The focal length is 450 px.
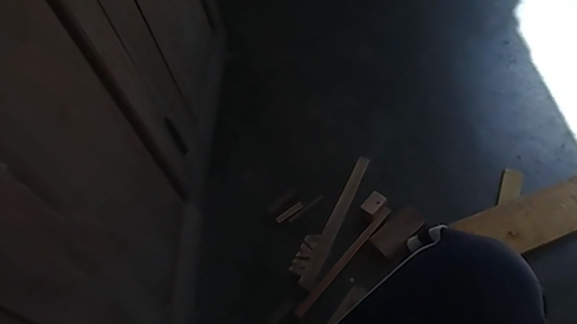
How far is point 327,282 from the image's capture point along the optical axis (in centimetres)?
94.4

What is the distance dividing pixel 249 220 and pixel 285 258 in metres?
0.125

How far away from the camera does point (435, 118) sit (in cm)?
116.5

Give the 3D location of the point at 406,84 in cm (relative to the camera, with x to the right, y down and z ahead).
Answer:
(32.5, -21.4, 121.9)

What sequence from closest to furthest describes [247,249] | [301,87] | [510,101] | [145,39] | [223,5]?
1. [145,39]
2. [247,249]
3. [510,101]
4. [301,87]
5. [223,5]

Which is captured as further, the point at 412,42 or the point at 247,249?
the point at 412,42

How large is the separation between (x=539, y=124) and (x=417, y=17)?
459 mm

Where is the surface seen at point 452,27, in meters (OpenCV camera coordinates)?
(0.479, -0.392, 1.280)

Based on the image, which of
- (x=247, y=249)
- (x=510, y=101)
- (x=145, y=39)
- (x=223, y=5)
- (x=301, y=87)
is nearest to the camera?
(x=145, y=39)

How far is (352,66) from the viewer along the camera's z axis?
4.167ft

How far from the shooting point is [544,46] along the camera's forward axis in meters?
1.241

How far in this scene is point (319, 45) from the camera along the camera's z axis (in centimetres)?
129.8

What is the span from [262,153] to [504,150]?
60.4 cm

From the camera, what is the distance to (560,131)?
107.2 cm

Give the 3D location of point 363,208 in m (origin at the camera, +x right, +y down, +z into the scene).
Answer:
(0.170, 0.104, 1.008)

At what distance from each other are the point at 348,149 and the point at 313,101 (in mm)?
229

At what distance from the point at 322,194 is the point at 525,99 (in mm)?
600

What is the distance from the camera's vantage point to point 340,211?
1.028m

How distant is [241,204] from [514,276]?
0.711m

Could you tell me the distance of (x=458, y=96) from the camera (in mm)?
1182

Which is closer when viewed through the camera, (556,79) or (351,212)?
(351,212)

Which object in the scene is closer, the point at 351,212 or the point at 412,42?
the point at 351,212

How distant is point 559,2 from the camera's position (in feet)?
4.435
